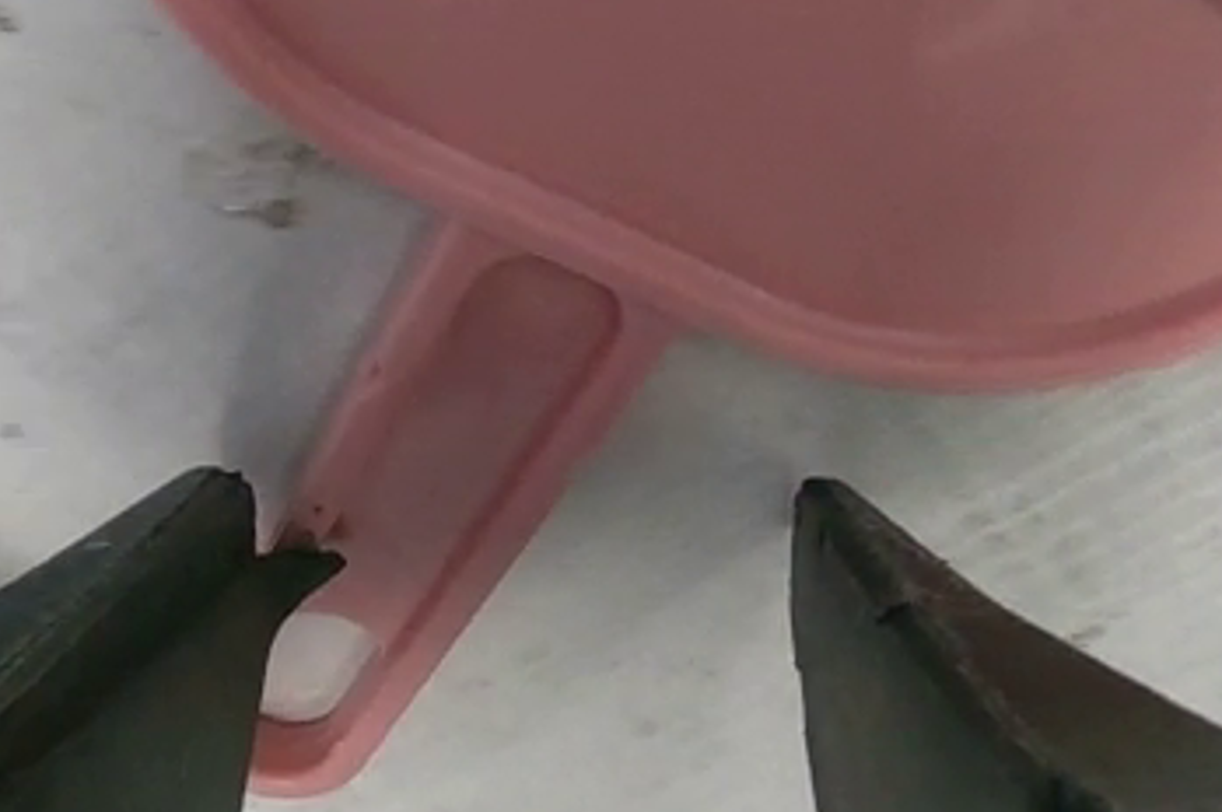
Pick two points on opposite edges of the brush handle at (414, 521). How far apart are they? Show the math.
Real size ~ 2.4 cm
Endpoints: (312, 449), (495, 579)
Apparent size = sqrt((495 - 312)**2 + (579 - 449)**2) = 224 px
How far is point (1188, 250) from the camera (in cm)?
13.0
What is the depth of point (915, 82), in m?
0.12
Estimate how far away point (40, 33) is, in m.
0.13
